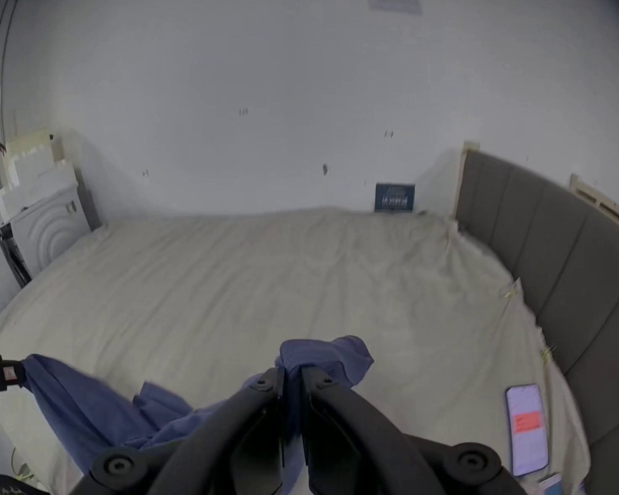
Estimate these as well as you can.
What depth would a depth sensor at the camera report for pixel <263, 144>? Looking through the camera, pixel <263, 144> is about 971mm away.
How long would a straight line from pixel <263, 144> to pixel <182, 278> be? The distance of pixel <263, 144> from pixel <182, 278> is about 666mm.
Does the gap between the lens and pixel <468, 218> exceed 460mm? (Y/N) Y
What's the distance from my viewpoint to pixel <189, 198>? The photo places pixel <189, 198> at a depth of 1131mm.
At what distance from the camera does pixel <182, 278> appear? Along the camera's viewing axis, pixel <182, 278> is 612mm out.
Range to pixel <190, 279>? The distance between the lens and pixel <190, 279> is 610mm.
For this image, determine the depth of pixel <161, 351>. The camera depth at pixel <161, 351> is 393mm.
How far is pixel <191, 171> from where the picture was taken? Pixel <191, 171> appears at a camera distance of 1060mm.
